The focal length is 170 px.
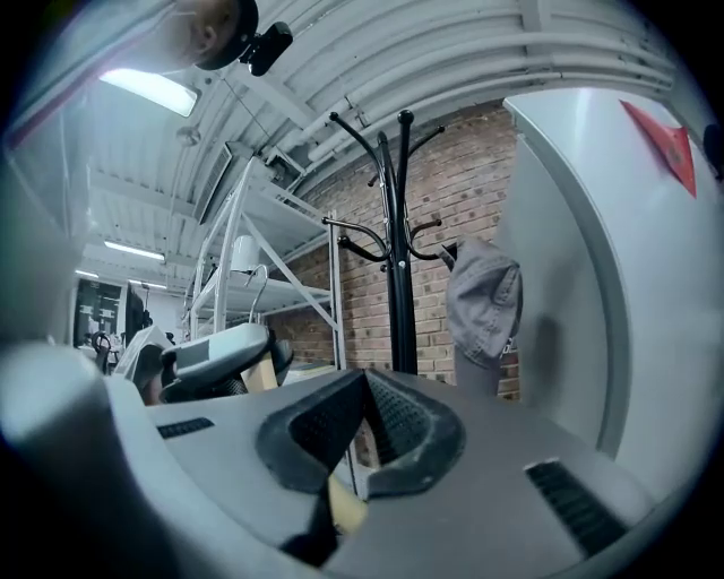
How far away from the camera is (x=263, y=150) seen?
126.4 cm

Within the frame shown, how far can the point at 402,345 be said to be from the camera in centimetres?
32.2

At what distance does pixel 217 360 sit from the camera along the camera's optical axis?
9.9 centimetres

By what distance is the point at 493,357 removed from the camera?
0.654 ft

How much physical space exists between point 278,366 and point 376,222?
1.019 metres

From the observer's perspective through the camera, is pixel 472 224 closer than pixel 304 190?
Yes

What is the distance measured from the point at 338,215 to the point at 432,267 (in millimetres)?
800

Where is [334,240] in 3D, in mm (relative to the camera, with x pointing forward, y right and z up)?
(1063, -184, 294)

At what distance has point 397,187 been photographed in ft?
0.911

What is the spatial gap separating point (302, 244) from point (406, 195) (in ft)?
2.704

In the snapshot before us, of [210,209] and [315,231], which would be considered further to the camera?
[210,209]

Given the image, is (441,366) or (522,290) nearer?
(522,290)

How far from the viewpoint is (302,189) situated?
1.590 meters

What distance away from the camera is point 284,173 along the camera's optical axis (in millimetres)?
1467

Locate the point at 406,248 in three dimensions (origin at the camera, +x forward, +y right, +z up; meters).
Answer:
(0.336, 0.088, 0.077)

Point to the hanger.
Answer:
(346, 508)

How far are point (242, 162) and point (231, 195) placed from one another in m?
0.640

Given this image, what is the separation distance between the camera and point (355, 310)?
1004mm
